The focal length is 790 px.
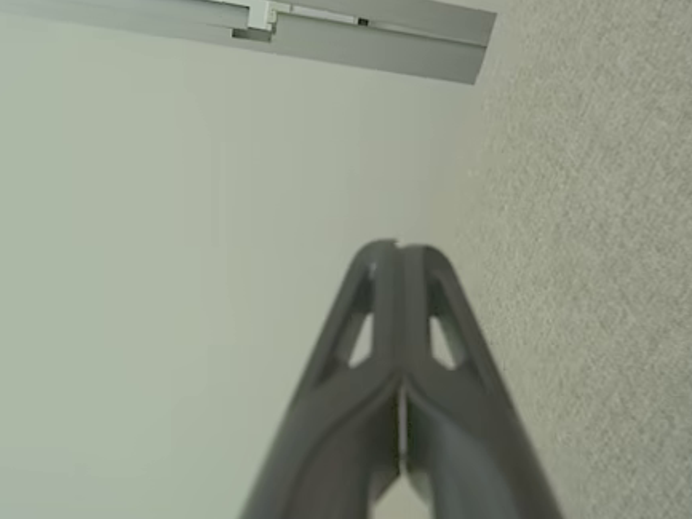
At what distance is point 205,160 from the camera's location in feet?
2.192

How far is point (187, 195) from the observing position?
683 mm

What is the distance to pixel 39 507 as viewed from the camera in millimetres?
869

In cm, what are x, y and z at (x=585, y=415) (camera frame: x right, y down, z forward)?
(7.8, 5.0, 25.7)

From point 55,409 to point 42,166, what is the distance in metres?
0.266

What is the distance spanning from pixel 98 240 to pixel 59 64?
0.525ft

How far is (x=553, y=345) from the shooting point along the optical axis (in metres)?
0.284

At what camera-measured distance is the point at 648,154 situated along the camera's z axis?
0.770 ft

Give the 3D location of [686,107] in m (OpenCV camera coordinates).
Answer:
(0.096, -0.043, 0.217)

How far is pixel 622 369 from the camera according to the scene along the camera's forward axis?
238 millimetres

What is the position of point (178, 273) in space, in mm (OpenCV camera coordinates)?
(-151, 12, 729)

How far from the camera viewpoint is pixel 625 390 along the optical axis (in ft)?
0.772

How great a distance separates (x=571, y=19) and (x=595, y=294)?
0.112m

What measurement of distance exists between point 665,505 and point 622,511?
2.1cm

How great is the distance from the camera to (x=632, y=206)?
0.240m

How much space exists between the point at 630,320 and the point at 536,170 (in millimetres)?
98

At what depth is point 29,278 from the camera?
70.8 centimetres
